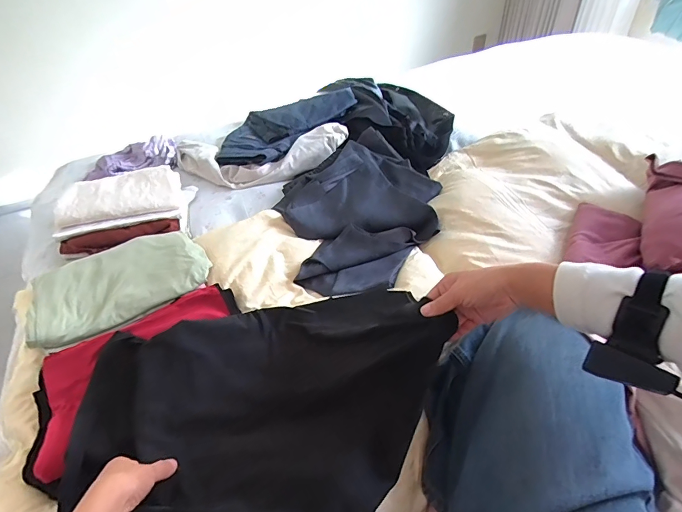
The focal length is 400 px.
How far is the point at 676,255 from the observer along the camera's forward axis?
2.150 ft

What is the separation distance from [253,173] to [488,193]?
22.76 inches

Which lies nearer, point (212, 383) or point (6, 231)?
point (212, 383)

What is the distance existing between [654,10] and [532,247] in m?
2.119

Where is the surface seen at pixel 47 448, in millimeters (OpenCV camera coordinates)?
(-387, 254, 526)

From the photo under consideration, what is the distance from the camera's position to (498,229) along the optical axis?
807mm

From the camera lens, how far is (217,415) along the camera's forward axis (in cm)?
55.8

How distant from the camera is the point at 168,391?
22.20 inches

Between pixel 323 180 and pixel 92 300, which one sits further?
pixel 323 180

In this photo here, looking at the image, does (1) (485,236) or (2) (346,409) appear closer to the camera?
(2) (346,409)

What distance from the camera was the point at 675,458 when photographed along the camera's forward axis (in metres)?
0.485

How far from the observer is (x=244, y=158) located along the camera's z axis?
1.063 meters

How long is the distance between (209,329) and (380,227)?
0.414m

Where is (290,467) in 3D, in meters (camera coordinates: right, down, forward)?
(-0.061, 0.258, 0.487)

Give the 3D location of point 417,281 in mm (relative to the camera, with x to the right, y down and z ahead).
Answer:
(137, 46, 715)

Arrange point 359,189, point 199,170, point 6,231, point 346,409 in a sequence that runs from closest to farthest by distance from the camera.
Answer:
1. point 346,409
2. point 359,189
3. point 199,170
4. point 6,231

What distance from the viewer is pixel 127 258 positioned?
77.7 centimetres

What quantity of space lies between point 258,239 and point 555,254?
594 millimetres

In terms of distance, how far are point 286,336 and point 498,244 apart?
0.441 metres

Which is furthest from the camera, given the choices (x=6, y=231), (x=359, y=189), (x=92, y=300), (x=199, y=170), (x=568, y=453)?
(x=6, y=231)

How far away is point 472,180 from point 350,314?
1.574ft

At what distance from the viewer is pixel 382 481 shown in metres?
0.484

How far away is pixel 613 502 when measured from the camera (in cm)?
41.3
